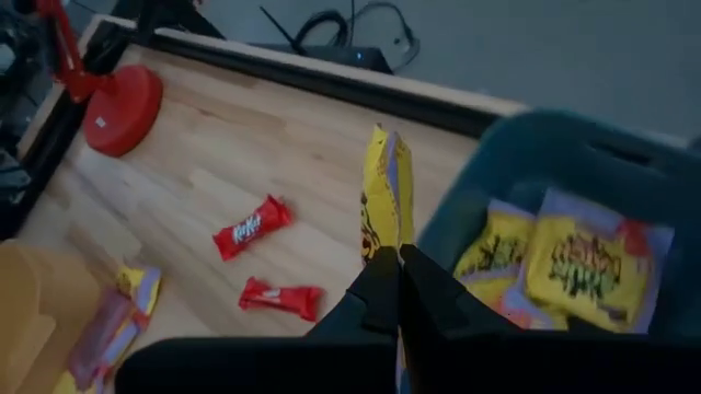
1. From the viewpoint of this shot, is the teal tray at (570, 143) under 40 centimetres away? Reply YES or NO.
YES.
2. Tell me which of point (161, 56) and point (539, 77) sits nearer to the lens.
Point (161, 56).
3. What's the depth of point (668, 107) in this frame?
Approx. 97.1 centimetres.
4. How far away does point (43, 114) sit from the point where this was shot?
Approx. 68.6 centimetres.
5. What's the camera depth reading for point (378, 319)?
Approx. 6.4 centimetres.
